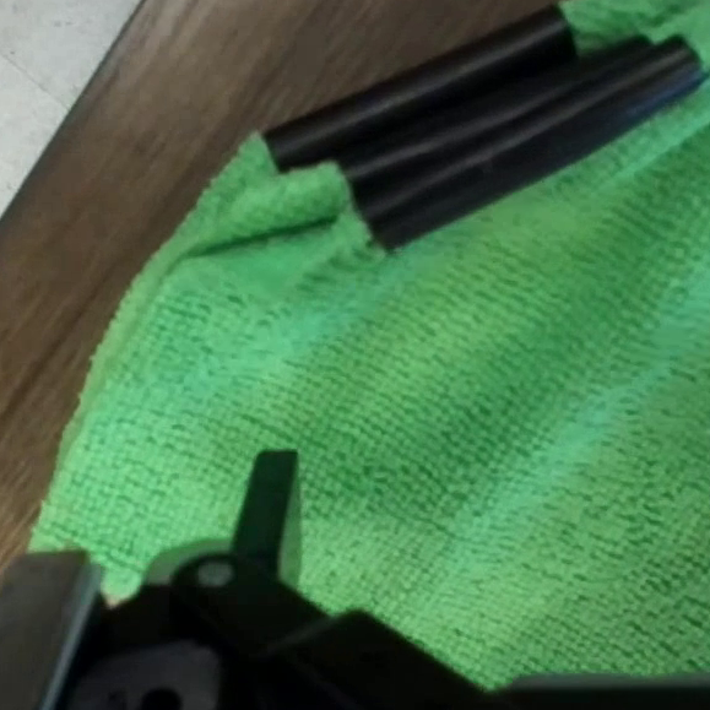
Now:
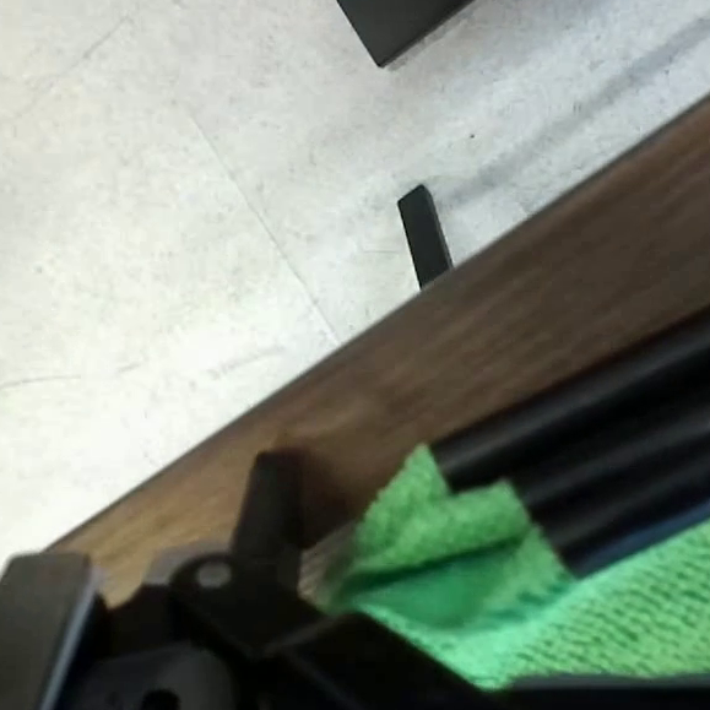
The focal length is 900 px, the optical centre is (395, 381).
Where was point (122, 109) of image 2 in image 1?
out of view
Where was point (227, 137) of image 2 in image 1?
[23, 50]
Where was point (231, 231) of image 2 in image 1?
hidden
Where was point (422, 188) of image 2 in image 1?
hidden
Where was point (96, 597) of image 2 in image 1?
on the gripper
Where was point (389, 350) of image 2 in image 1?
[112, 94]
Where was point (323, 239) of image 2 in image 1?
hidden
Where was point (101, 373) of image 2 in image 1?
out of view
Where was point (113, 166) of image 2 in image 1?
out of view
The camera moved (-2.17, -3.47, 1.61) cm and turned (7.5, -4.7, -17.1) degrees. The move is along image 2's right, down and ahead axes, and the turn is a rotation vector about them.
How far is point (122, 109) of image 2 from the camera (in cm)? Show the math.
In image 1: out of view, so can't triangulate
Depth by eye ~ 88.4 cm
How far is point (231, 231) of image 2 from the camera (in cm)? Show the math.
In image 1: hidden, so can't triangulate
Depth by eye ~ 88.7 cm
